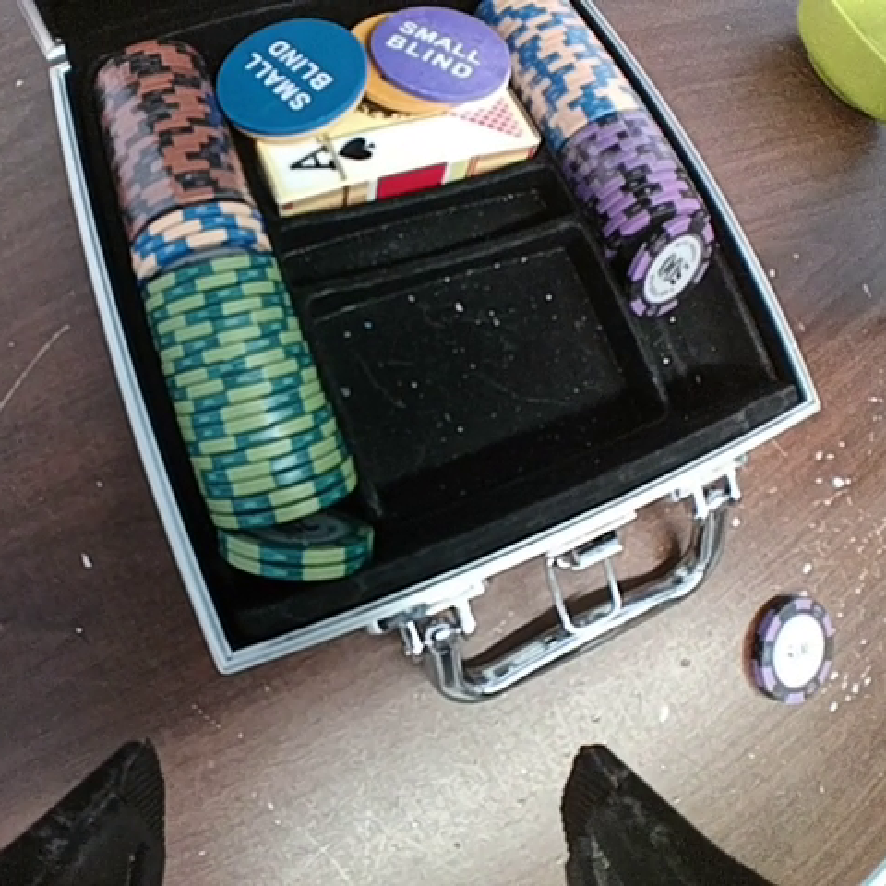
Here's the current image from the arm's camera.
### Relative to my fingertips, how far to the side is the metal handle at (458,682), in centimetres?
2.7 cm to the right

### Compute the distance along the gripper's forward axis from the finger tips to the blue button at (294,78). (Unit: centimetres)
13.8 cm

### Say whether the case at (519,414) is less than 20 cm from the pincer tips. Write 1 for yes and 0 for no.
1

